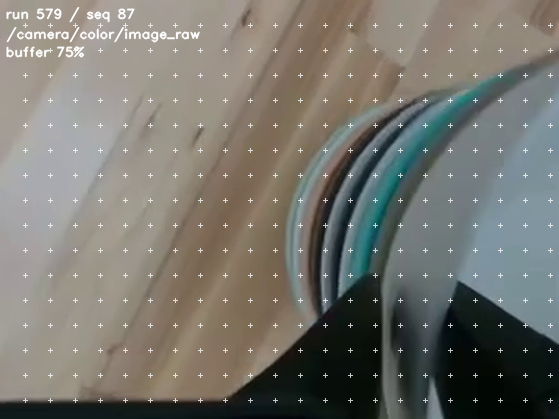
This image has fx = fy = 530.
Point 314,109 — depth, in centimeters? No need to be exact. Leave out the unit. 33
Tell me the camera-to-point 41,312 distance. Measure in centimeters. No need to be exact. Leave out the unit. 31
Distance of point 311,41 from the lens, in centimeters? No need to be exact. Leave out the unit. 33
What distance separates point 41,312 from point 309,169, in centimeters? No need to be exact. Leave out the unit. 17
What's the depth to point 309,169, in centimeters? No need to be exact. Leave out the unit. 32
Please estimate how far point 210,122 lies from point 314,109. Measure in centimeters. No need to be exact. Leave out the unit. 6
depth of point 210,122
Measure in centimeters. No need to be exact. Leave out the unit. 32
